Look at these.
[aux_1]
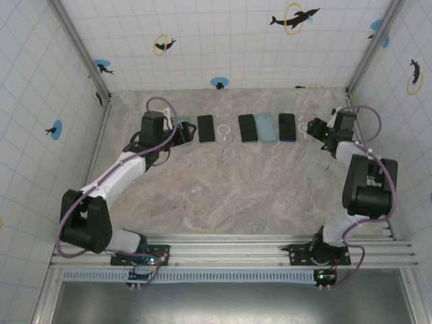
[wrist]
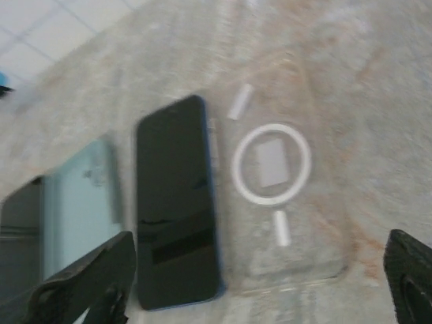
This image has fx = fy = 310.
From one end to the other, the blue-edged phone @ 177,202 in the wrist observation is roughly 14.5 centimeters.
